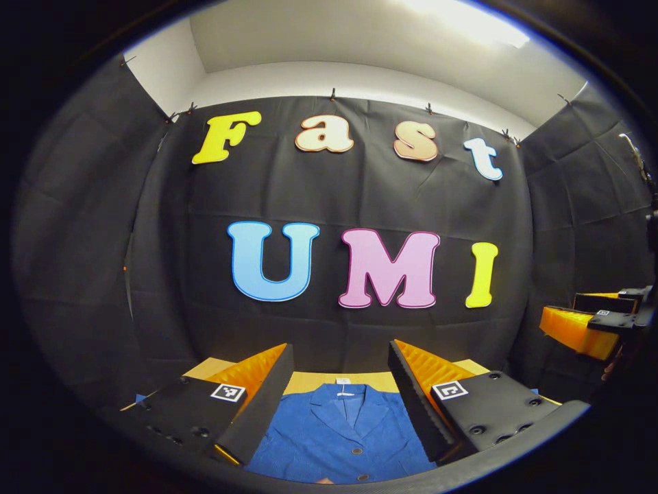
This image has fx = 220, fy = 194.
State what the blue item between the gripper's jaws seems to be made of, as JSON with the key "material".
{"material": "fabric"}

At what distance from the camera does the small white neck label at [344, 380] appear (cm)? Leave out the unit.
64.6

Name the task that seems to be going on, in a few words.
Folding or handling a garment.

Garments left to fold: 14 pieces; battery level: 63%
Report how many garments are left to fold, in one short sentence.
There are 14 pieces left to fold.

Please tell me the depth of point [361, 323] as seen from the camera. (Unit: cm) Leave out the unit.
74.2

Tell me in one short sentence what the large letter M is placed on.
The letter M is on the black cloth backdrop.

